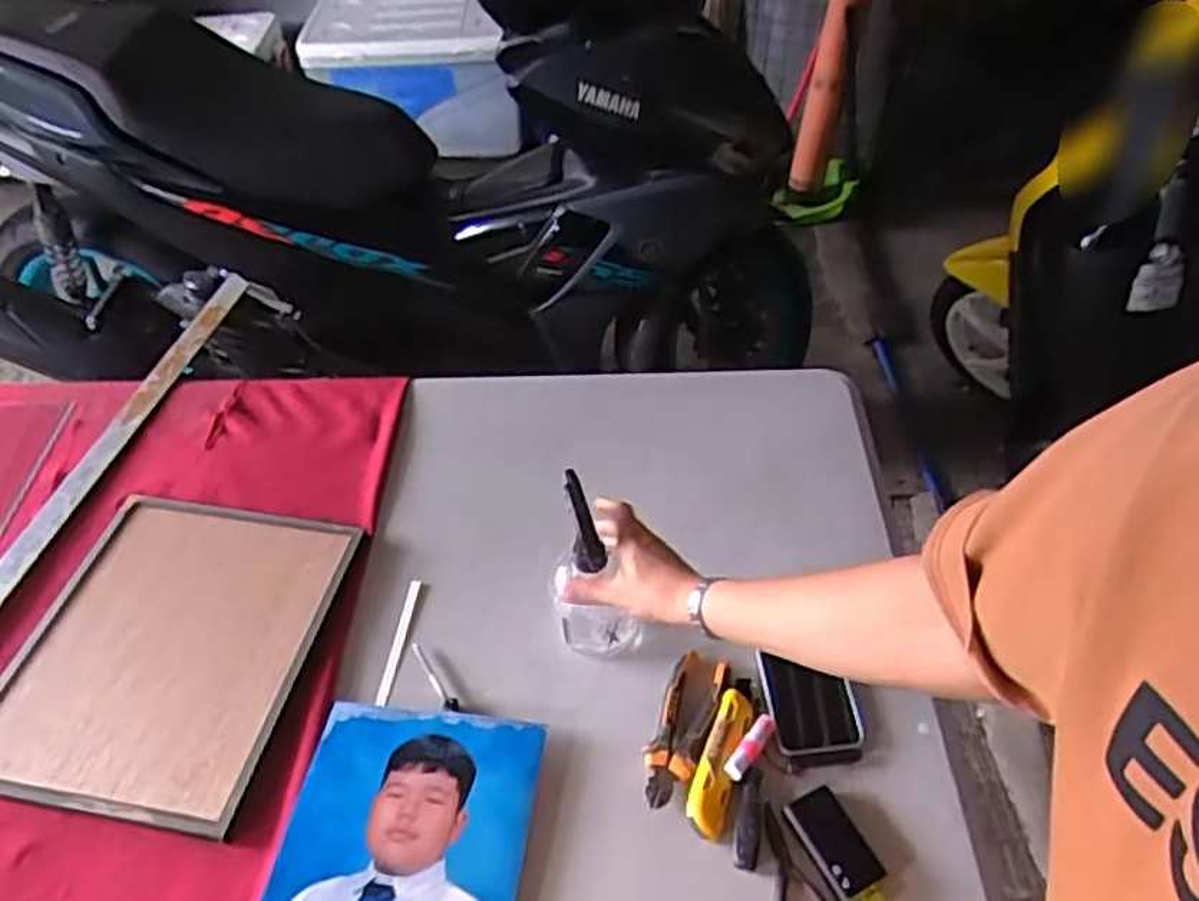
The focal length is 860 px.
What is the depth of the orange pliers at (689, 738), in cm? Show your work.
Opposite edges: (709, 657), (648, 806)
Physical size parallel to the image plane ≈ 14.4 cm
Size in pixels = √((709 − 648)² + (806 − 657)²) = 161 px
Depth = focal length × physical size / size in pixels = 860 × 14.4 / 161 = 76.9 cm
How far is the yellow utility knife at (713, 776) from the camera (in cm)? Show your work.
Opposite edges: (737, 688), (702, 838)
Physical size parallel to the image plane ≈ 13.2 cm
Size in pixels = √((737 − 702)² + (838 − 688)²) = 154 px
Depth = focal length × physical size / size in pixels = 860 × 13.2 / 154 = 73.7 cm
